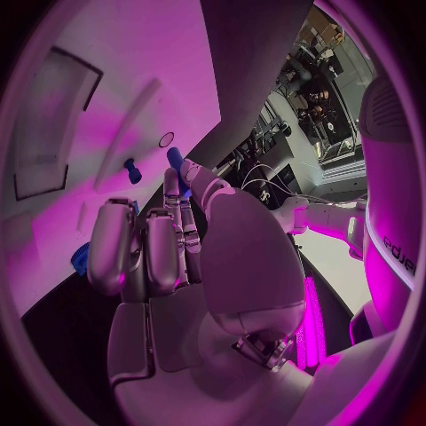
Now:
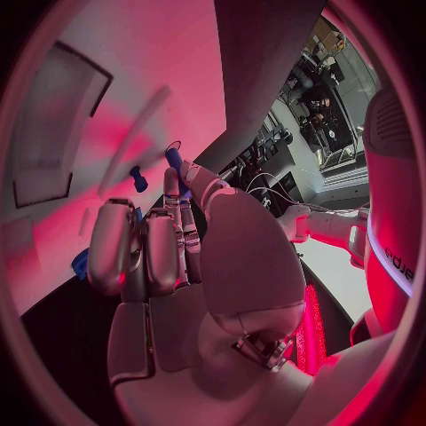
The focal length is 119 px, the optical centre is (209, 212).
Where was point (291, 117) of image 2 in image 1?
[289, 109]
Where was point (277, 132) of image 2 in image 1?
[275, 125]
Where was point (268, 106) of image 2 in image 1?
[263, 97]
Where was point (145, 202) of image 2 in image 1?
[141, 196]
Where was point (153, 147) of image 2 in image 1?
[147, 139]
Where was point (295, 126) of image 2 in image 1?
[293, 118]
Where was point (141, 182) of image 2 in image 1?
[135, 173]
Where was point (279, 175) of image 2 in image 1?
[277, 167]
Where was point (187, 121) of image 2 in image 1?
[179, 112]
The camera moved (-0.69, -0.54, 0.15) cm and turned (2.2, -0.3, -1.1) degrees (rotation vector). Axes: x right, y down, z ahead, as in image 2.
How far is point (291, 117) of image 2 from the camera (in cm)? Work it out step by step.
Same point in image 1: (289, 109)
Lens distortion: too large to triangulate
Depth by eye: about 210.5 cm
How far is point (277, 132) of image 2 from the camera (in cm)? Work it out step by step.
Same point in image 1: (275, 125)
Lens distortion: too large to triangulate
Depth by eye: about 116.3 cm
